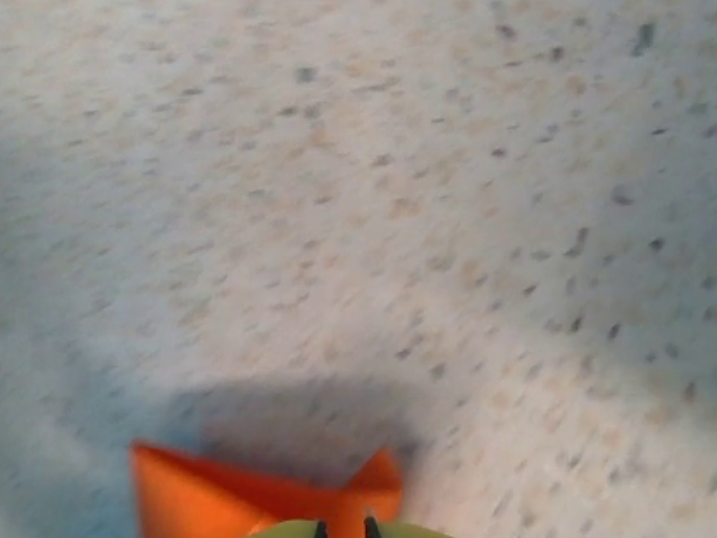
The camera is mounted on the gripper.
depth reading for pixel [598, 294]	0.118 m.
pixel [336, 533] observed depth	0.136 m.
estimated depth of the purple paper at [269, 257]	No purple paper visible.
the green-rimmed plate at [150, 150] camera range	Not found.
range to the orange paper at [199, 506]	0.153 m.
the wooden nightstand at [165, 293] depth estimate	No wooden nightstand in view.
